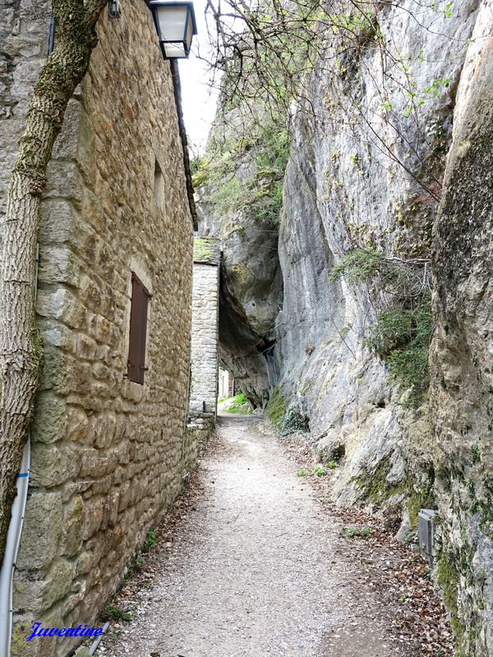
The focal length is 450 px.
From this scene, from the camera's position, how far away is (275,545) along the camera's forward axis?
5047 mm

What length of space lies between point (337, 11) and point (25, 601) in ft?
26.9

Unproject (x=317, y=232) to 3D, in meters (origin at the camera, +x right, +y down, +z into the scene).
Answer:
(1.87, -2.52, 11.84)

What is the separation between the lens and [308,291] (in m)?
12.8

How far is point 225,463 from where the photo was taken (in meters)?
9.59

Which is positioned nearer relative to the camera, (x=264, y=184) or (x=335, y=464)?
(x=335, y=464)

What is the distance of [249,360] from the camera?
66.0 feet

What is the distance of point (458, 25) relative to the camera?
17.6 feet

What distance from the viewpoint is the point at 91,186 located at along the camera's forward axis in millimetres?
3012

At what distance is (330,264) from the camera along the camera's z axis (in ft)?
38.0

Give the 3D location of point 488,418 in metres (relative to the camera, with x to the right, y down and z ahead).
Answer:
(1.33, 0.49, 2.47)

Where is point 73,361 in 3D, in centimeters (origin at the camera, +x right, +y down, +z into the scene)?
(-104, 20, 272)

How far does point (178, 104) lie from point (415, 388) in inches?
194

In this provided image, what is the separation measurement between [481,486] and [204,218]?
16.2 metres

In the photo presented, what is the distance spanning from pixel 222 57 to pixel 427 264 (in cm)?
347

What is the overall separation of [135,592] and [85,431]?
1769mm

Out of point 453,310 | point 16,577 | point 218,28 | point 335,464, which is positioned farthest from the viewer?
point 335,464

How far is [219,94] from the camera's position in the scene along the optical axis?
15.4 feet

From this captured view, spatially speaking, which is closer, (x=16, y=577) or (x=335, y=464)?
(x=16, y=577)

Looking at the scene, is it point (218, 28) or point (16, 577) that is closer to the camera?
point (16, 577)

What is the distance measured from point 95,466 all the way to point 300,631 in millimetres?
1934

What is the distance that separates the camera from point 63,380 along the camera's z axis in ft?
8.45

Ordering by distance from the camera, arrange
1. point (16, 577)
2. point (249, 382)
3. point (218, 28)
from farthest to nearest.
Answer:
point (249, 382) > point (218, 28) > point (16, 577)
